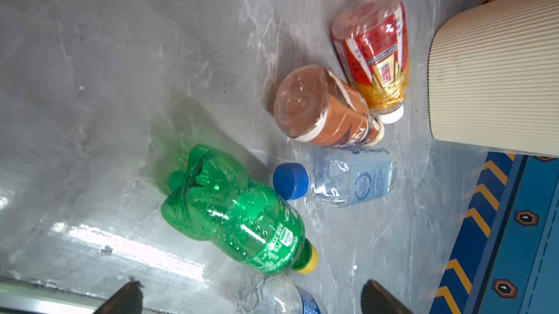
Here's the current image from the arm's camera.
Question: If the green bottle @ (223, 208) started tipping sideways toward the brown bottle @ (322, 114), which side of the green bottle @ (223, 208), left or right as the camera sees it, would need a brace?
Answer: right

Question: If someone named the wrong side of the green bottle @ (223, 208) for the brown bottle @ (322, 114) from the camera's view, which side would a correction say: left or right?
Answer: right

